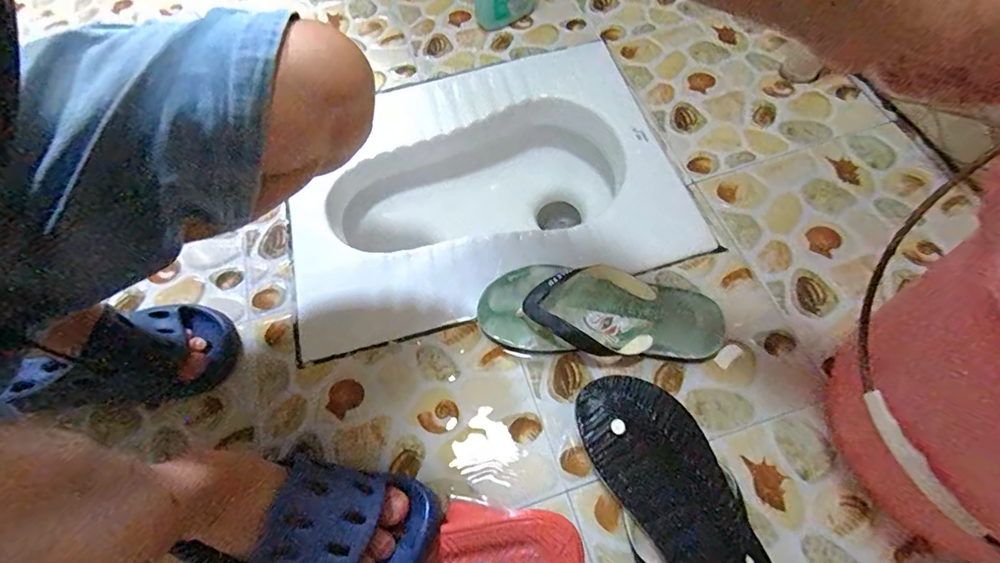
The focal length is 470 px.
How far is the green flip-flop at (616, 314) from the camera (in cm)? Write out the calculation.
Edge pixels: (477, 306), (724, 317)
Real size ≈ 27.9 cm
Size in the image = √((724 - 477)² + (317 - 306)²) = 247 px
Depth = focal length · real size / size in the image = 470 · 27.9 / 247 = 53.1 cm
